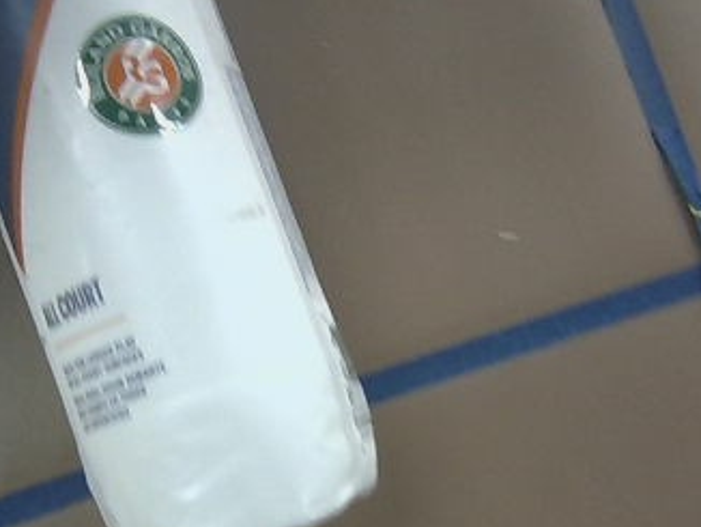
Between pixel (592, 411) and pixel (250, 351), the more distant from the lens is pixel (592, 411).
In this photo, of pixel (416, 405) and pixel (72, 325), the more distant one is pixel (416, 405).
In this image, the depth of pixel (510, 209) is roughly 0.32 m.
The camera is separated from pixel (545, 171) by 0.32 m.
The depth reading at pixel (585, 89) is 0.33 m.
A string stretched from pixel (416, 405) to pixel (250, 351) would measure 0.09 m.
